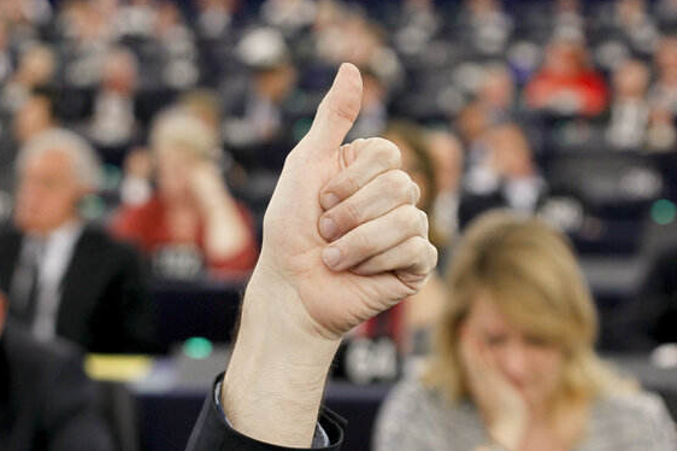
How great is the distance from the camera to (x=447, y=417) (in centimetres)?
169

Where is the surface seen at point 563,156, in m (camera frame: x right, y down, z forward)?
(1.28, -0.39, 6.17)

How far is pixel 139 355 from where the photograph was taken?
121 inches

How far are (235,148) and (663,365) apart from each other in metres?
3.75

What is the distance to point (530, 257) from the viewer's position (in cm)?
166

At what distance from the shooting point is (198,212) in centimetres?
402

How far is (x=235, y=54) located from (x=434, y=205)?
6.45 meters

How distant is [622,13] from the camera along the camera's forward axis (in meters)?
10.4

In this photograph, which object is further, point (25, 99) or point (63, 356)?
point (25, 99)

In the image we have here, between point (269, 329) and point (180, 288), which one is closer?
point (269, 329)

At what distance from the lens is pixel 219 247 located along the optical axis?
3863mm

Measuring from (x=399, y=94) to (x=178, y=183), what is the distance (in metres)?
3.96

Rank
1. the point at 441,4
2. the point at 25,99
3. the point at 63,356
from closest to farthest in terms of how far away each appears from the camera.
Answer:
the point at 63,356, the point at 25,99, the point at 441,4

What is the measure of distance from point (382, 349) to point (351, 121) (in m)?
1.38

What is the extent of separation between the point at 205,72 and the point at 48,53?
124cm

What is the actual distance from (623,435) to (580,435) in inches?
2.6

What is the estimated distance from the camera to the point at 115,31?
9.67 meters

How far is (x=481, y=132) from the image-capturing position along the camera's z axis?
21.1 ft

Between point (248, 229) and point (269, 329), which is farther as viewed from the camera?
point (248, 229)

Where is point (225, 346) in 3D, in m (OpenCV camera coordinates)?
(-0.31, 0.33, 2.98)

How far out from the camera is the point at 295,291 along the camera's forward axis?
85 centimetres

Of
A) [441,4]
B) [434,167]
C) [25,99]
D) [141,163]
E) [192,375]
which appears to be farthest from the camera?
[441,4]

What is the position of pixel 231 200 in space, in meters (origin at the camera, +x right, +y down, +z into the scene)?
(-0.40, -0.09, 4.09)
